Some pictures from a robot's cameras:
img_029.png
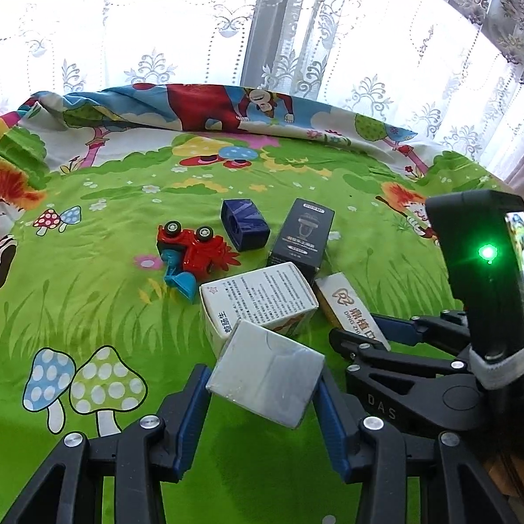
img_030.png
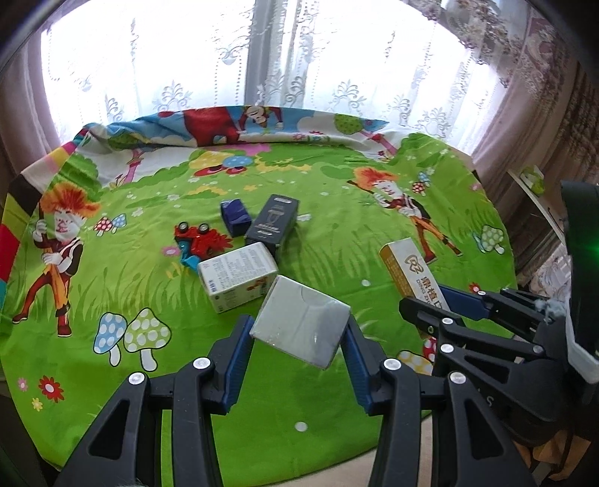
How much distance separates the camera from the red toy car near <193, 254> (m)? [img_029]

~0.196 m

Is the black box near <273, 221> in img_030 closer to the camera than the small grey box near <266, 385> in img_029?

no

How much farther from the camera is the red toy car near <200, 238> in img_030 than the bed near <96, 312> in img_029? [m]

0.058 m

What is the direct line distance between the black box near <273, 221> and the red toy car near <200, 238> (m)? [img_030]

~0.084 m

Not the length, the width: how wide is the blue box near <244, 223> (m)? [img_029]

~0.036 m

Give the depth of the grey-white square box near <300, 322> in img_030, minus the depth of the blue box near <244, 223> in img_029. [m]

-0.122 m

